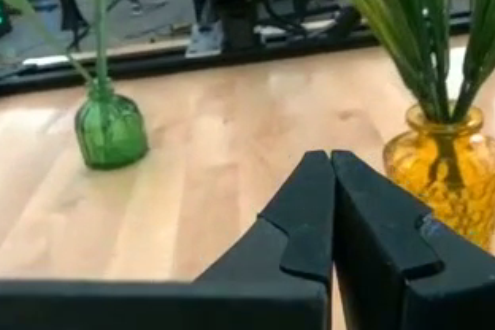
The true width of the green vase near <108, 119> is 6 centimetres.
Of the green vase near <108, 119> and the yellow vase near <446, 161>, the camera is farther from the green vase.
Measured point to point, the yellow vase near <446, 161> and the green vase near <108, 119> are 33 centimetres apart.
